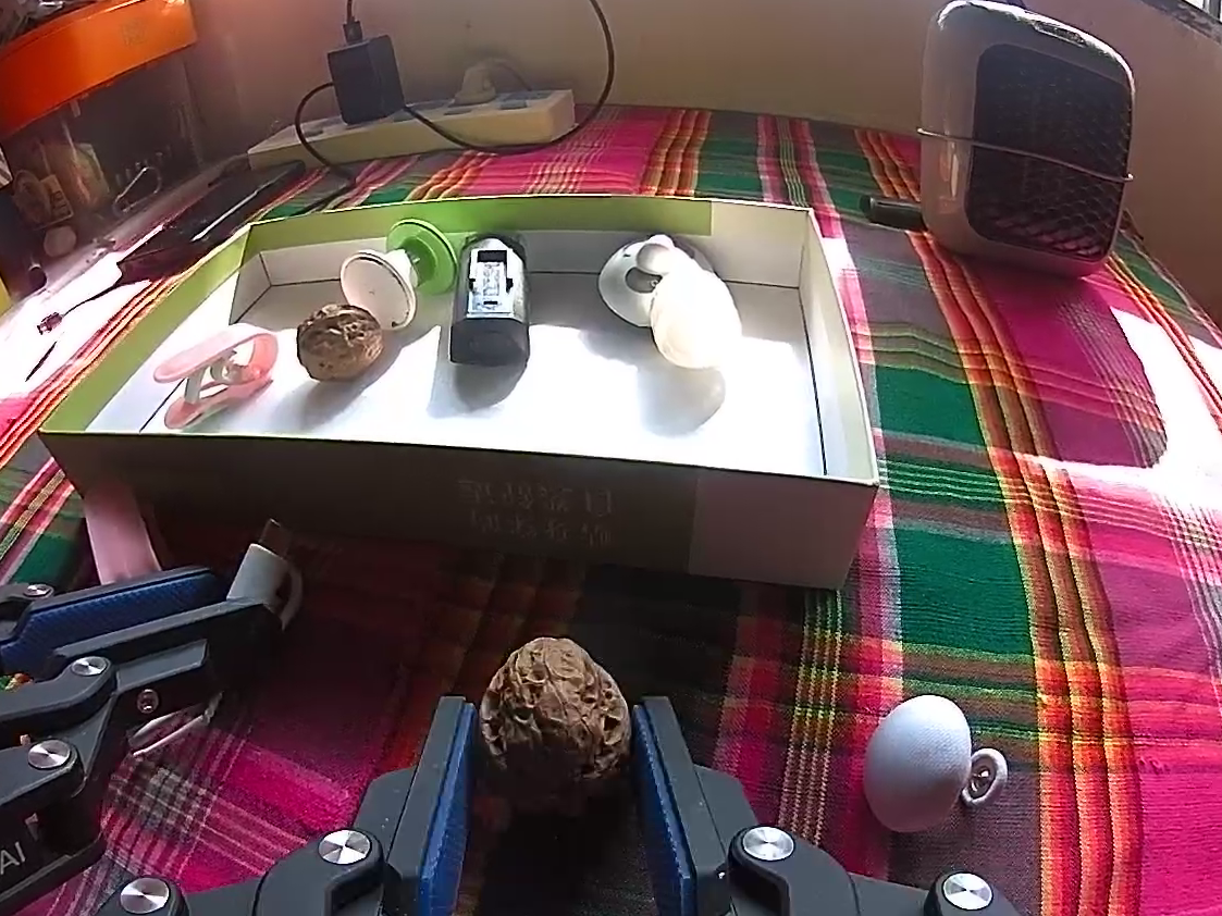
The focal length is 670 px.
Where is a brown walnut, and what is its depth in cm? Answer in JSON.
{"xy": [553, 747], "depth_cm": 10.3}
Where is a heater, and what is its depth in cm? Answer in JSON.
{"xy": [1031, 147], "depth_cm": 19.7}
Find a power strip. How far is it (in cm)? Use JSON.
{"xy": [416, 135], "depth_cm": 40.4}
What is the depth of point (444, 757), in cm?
10.0
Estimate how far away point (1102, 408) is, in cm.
18.4
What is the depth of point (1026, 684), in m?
0.125
